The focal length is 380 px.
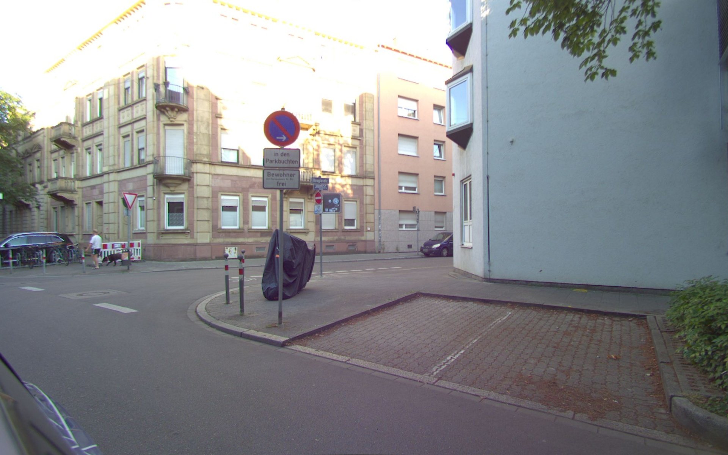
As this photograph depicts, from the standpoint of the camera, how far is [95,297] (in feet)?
30.2

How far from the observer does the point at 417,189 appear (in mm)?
28448

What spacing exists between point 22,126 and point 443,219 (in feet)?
110

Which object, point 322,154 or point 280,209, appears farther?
point 322,154

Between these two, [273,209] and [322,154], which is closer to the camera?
[273,209]

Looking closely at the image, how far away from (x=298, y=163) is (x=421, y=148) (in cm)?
2382

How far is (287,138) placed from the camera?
20.0 ft

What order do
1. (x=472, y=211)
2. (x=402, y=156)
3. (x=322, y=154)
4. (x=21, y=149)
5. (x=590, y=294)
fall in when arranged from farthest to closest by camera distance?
(x=21, y=149)
(x=402, y=156)
(x=322, y=154)
(x=472, y=211)
(x=590, y=294)

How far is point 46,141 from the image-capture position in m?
29.4

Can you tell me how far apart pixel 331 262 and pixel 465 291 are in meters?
13.2

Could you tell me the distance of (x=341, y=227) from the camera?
24723mm

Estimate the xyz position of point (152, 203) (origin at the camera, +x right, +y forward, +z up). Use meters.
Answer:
(-10.80, 19.90, 1.15)

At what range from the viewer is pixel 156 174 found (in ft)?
64.8

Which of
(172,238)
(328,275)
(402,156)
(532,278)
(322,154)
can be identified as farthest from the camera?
(402,156)

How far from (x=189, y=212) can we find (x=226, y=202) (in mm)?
2039

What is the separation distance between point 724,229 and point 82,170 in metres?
31.8

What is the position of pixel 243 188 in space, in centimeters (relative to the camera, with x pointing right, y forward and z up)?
(-645, 2136, 208)

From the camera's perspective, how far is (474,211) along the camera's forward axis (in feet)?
35.7

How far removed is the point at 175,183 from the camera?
1925 centimetres

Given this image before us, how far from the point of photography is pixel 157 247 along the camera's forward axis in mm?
19629

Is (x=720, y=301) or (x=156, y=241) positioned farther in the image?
(x=156, y=241)

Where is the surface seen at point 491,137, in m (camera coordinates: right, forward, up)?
(3.52, 9.95, 2.28)

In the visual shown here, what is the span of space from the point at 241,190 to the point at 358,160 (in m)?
8.20
